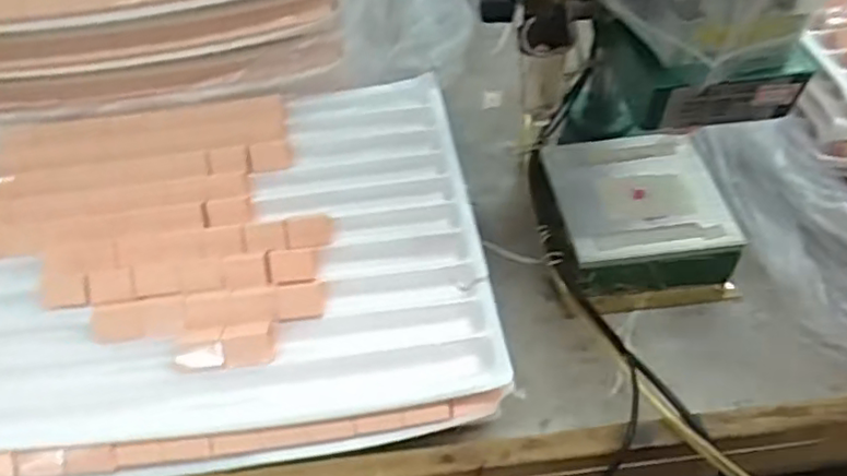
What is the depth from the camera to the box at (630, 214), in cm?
53.1
